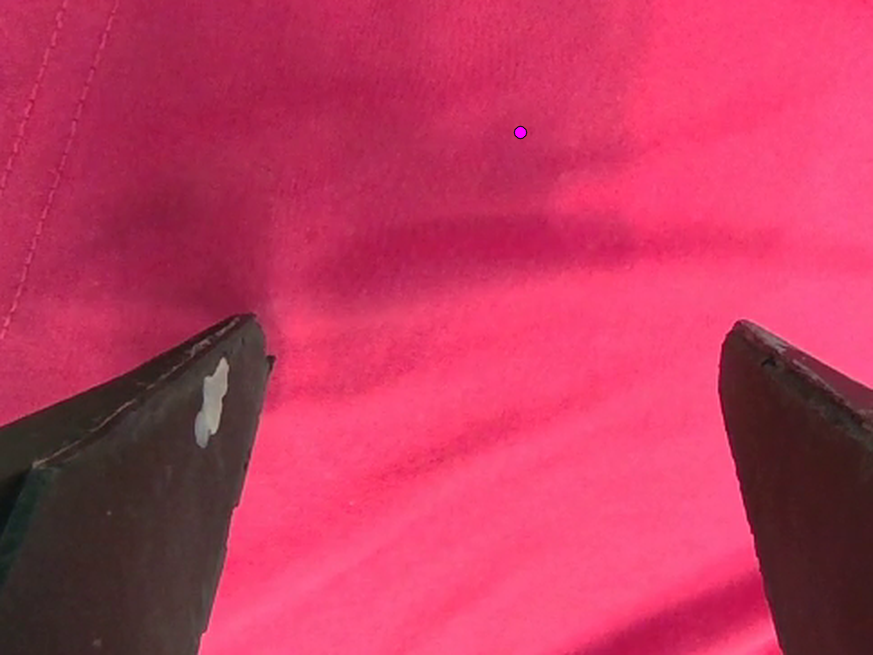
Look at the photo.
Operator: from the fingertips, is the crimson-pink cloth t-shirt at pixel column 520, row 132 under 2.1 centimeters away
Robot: no
